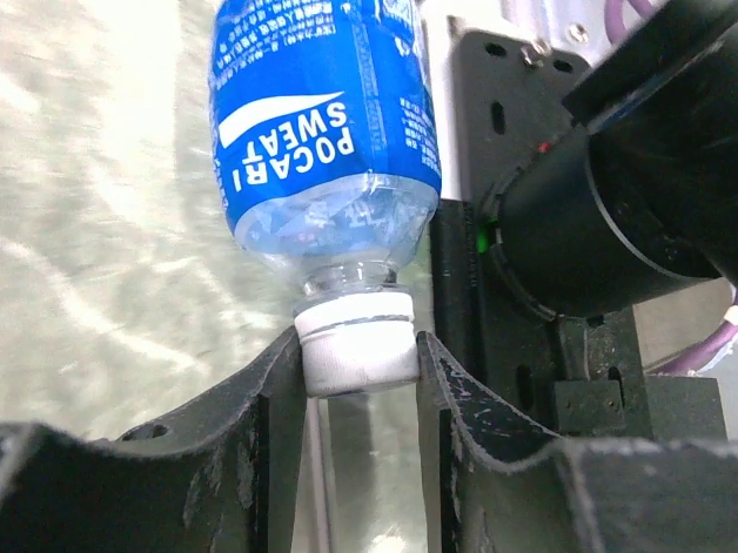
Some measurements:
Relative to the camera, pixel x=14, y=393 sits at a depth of 14.4 cm.
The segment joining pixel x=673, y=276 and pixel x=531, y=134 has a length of 9.8 cm.
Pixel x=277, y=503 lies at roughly 10.0 cm from the camera.
